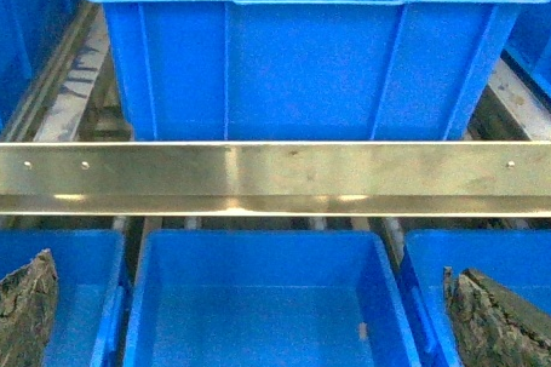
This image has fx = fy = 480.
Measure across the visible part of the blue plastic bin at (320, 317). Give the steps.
Real span ≈ 42.8 cm
Edge pixels: (128, 338), (412, 340)
Span in pixels = sqrt((412 - 128)^2 + (340 - 338)^2) = 284 px
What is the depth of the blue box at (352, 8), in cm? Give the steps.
Real span ≈ 32.6 cm
Edge pixels: (104, 8), (520, 8)
Span in pixels = 520 - 104 = 416 px
Depth = focal length * real span / span in pixels = 480 * 32.6 / 416 = 37.6 cm
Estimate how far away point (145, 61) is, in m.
0.404
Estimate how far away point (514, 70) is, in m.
0.578
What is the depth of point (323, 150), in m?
0.381
